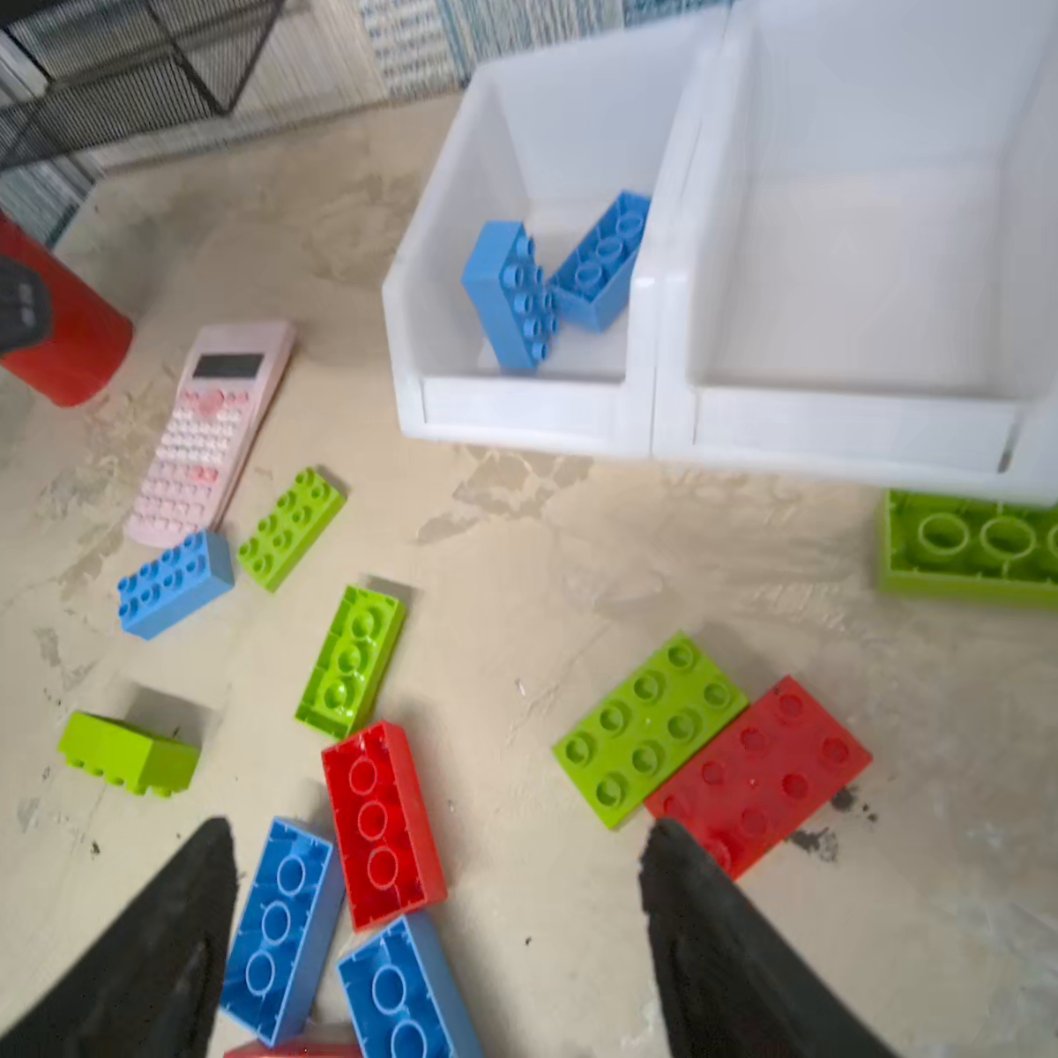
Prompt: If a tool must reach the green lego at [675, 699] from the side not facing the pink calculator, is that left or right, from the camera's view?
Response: right

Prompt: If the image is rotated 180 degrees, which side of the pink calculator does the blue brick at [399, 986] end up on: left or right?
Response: left

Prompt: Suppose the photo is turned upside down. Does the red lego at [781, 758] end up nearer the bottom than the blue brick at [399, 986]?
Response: yes

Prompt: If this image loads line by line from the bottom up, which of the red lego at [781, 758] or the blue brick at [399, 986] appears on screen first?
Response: the blue brick

